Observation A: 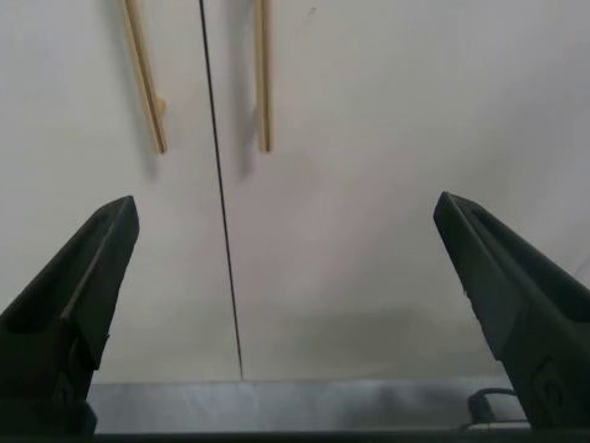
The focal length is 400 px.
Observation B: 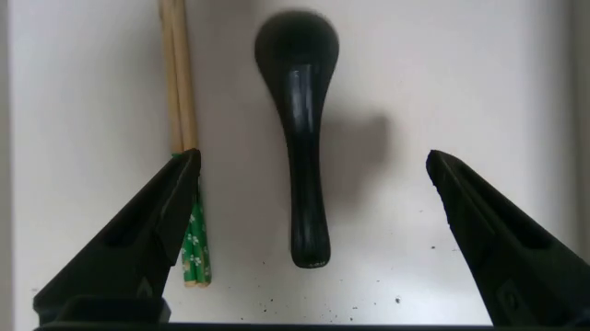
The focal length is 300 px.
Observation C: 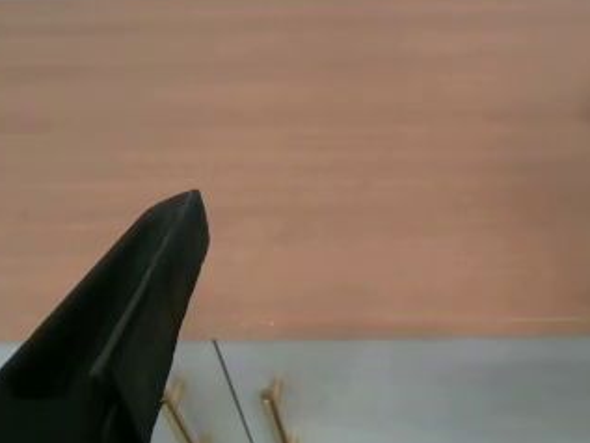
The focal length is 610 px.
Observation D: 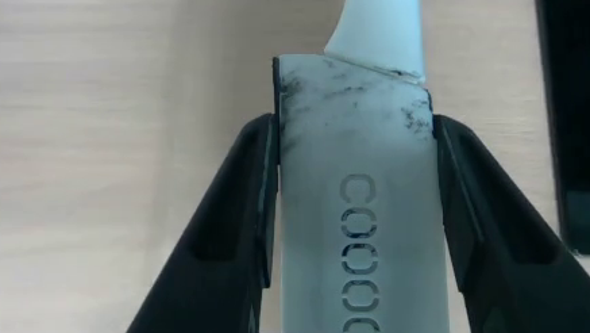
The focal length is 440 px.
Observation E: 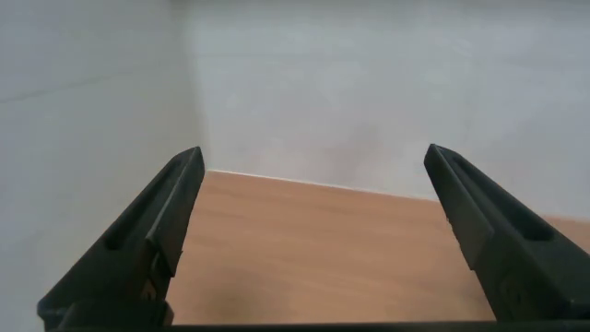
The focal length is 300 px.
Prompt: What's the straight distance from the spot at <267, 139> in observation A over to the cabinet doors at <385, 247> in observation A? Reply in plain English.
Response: About 7.3 in apart.

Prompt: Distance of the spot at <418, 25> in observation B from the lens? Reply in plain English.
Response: The spot at <418, 25> in observation B sits about 6.9 in away.

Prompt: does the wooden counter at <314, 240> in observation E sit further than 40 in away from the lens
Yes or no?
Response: no

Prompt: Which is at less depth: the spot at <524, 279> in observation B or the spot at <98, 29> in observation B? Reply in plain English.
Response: The spot at <524, 279> in observation B is the nearer one.

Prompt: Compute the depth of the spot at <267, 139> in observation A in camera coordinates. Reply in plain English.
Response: Roughly 11.3 in from the viewpoint.

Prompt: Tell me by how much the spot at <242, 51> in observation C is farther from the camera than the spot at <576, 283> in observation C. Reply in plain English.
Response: Looks like 13.0 in.

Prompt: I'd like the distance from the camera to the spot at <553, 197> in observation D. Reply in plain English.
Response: I'd say 8.9 in.

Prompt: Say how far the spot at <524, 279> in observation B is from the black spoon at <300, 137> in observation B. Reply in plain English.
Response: Estimated: 4.4 in.

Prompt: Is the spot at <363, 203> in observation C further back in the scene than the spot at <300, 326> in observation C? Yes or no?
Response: yes

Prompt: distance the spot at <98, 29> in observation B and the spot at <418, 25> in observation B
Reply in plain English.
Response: Looks like 7.3 in.

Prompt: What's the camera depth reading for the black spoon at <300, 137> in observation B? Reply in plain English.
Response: I'd estimate 6.4 in.

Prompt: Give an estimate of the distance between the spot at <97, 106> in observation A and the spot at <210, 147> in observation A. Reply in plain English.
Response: Approximately 3.4 in.

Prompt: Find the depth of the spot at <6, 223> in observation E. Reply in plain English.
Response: The camera is 20.4 in from the spot at <6, 223> in observation E.

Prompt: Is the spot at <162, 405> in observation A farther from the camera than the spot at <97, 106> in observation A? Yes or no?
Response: yes

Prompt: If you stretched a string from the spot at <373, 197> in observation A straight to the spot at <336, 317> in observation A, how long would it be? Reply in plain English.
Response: 7.8 in

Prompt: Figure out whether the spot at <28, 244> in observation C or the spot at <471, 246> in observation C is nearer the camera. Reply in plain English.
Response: the spot at <471, 246> in observation C

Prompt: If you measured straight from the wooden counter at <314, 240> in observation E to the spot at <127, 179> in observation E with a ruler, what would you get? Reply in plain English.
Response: About 19.7 in apart.

